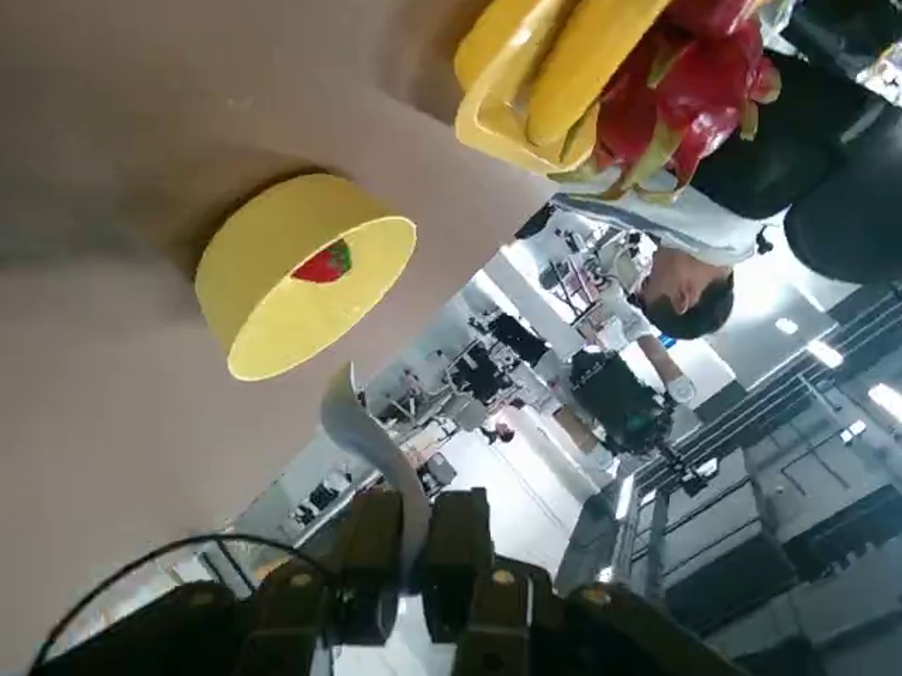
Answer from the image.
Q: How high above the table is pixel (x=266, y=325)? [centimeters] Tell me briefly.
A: It's 2.8 cm up.
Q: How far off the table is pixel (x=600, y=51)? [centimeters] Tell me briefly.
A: Its height is 3.9 cm.
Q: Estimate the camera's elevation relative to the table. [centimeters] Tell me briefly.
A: It's 14.5 cm up.
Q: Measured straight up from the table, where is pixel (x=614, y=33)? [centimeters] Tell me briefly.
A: Its height is 4.1 cm.
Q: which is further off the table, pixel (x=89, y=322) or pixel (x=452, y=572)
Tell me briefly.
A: Pixel (x=452, y=572) is higher.
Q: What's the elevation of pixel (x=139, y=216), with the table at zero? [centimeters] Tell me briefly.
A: It's 0.0 cm up.
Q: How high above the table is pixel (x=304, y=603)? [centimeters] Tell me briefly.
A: It's 14.8 cm up.
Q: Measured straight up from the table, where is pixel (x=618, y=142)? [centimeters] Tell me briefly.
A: Its height is 7.0 cm.
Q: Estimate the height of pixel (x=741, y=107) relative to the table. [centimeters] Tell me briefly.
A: Its height is 10.9 cm.
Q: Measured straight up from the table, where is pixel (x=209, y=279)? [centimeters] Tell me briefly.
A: It's 1.6 cm up.
